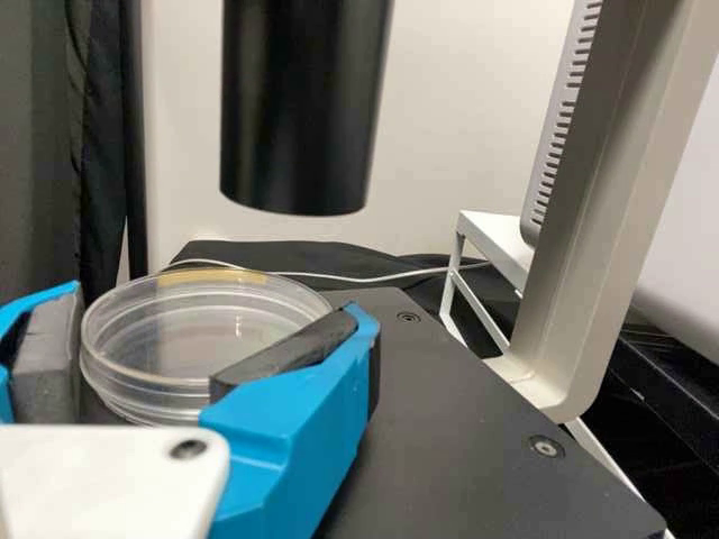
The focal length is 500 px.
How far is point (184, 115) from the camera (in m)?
0.75
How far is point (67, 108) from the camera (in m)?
0.71
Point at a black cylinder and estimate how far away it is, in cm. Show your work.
Position in the image: (303, 61)
Edge pixels: (223, 105), (376, 108)
Size in the image = √((376 - 223)² + (108 - 105)²) = 153 px
Actual size ≈ 3.9 cm
Distance from the camera = focal length × actual size / size in the image = 500 × 3.9 / 153 = 12.7 cm
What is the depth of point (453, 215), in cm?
85.6
